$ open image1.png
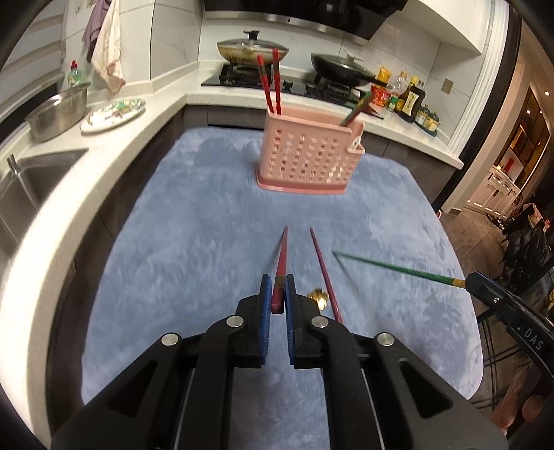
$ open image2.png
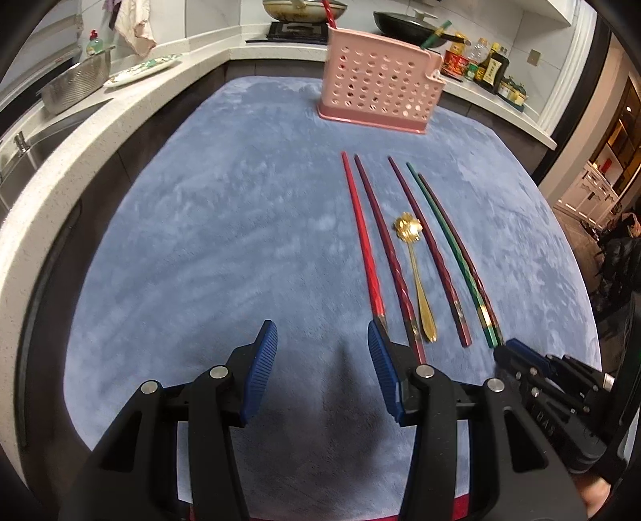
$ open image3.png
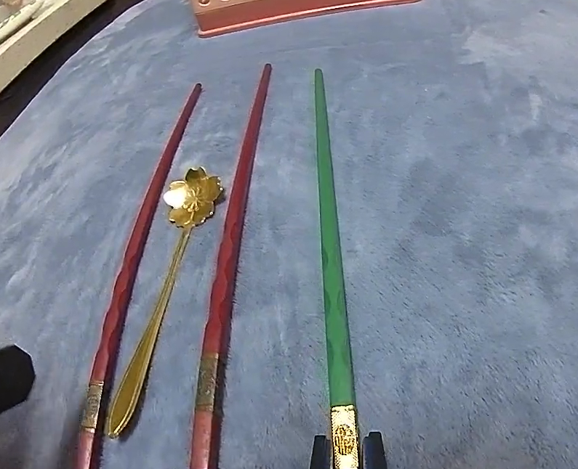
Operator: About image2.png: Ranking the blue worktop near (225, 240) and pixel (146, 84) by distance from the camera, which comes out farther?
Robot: pixel (146, 84)
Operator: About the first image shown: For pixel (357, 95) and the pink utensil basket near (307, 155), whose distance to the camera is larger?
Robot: pixel (357, 95)
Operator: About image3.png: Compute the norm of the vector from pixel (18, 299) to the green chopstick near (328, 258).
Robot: 6.5 in
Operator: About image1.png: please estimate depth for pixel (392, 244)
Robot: 14.3 in
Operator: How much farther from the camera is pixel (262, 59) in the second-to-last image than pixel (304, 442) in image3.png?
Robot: 15.8 in
